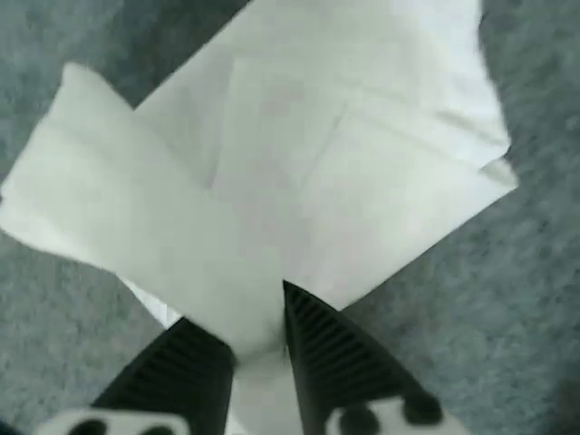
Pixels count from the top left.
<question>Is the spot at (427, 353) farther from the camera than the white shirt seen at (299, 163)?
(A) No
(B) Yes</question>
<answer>B</answer>
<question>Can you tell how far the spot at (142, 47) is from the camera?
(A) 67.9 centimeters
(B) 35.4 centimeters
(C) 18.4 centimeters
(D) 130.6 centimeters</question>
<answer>C</answer>
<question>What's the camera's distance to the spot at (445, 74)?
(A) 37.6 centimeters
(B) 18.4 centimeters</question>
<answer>B</answer>
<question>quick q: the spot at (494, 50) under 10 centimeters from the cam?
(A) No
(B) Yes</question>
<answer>A</answer>
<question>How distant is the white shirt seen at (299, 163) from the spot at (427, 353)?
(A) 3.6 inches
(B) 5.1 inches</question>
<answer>B</answer>
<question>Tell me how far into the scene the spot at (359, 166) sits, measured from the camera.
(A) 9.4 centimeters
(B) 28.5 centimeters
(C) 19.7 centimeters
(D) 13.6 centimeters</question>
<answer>C</answer>
